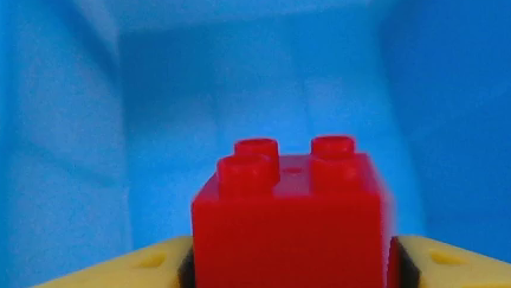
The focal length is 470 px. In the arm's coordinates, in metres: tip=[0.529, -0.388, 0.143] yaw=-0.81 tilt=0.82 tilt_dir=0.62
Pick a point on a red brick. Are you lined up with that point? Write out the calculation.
Red brick: at (288, 217)
Where the gripper would land if lowered vertically: (298, 259)
Error right in the image ≈ -0.006 m
Error up in the image ≈ 0.006 m
Image right, in the arm's axes = (cos(yaw), sin(yaw)) = (cos(-0.81), sin(-0.81)) = (0.689, -0.724)
Image up, in the arm's axes = (-sin(yaw), cos(yaw)) = (0.724, 0.689)
Move = error right · image right + error up · image up = -0.006 · (0.689, -0.724) + 0.006 · (0.724, 0.689) = (0.000, 0.008) m
Target = tip + move = (0.529, -0.388) + (0.000, 0.008) = (0.529, -0.380) m
Distance to move = √(0.000² + 0.008²) = 0.008 m
Lined up (within 0.02 m)? 0.008 < 0.02, so yes
